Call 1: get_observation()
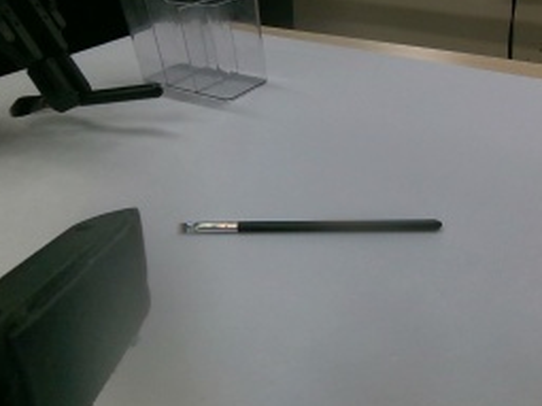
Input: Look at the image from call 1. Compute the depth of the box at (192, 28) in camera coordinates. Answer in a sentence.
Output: As far as I can tell, the box at (192, 28) is 40.5 cm from the camera.
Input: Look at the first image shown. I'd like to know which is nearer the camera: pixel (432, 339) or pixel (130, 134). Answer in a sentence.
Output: For pixel (432, 339) versus pixel (130, 134), closer to the camera is pixel (432, 339).
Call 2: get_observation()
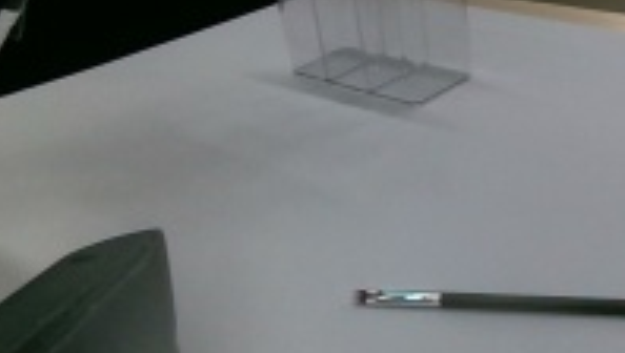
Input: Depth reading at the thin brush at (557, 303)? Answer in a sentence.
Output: Relative to the camera, the thin brush at (557, 303) sits at a depth of 24.4 cm.
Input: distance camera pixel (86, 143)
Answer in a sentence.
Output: Seen from the camera, pixel (86, 143) lies at a depth of 47.4 cm.
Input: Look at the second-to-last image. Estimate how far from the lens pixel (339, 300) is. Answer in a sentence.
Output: In camera coordinates, pixel (339, 300) has a depth of 21.7 cm.
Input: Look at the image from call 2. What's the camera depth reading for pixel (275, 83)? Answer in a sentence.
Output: From where the picture was taken, pixel (275, 83) is about 51.0 cm away.
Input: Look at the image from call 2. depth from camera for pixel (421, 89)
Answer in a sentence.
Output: Along the camera's viewing axis, pixel (421, 89) is 43.0 cm out.
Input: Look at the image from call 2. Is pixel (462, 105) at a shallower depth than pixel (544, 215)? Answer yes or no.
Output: No
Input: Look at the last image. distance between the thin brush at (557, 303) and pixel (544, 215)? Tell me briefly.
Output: Straight-line distance, the thin brush at (557, 303) to pixel (544, 215): 6.6 cm.
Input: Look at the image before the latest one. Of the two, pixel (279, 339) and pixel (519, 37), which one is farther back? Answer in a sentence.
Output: Given pixel (279, 339) and pixel (519, 37), the farther one from the lens is pixel (519, 37).
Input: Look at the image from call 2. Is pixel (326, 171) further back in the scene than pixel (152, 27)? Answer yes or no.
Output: No
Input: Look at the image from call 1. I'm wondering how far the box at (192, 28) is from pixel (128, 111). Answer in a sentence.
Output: The distance separating pixel (128, 111) and the box at (192, 28) is roughly 9.7 cm.
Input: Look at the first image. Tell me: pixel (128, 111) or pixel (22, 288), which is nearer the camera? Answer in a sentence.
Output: Of pixel (128, 111) and pixel (22, 288), the lower depth value goes to pixel (22, 288).
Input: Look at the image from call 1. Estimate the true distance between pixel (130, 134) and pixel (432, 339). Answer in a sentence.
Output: The distance from pixel (130, 134) to pixel (432, 339) is 29.7 cm.
